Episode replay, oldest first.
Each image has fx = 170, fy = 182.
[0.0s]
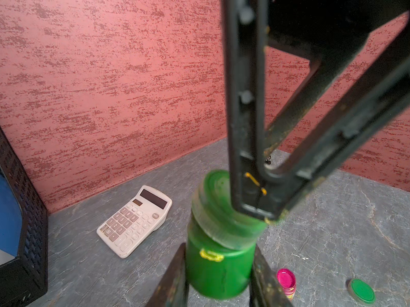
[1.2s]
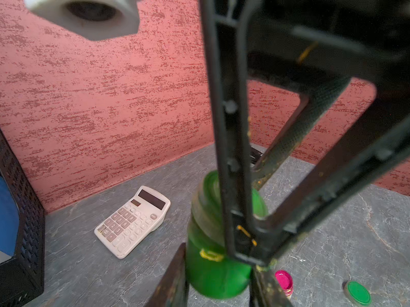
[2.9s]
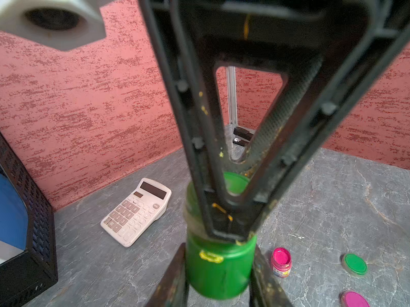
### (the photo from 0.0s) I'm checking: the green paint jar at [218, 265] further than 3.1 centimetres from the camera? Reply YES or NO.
YES

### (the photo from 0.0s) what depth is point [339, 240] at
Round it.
34 centimetres.

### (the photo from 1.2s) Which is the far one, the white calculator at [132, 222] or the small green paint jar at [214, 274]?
I'd go with the white calculator.

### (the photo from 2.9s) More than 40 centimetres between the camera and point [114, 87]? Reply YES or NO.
YES

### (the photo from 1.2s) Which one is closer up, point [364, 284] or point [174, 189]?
It's point [364, 284].

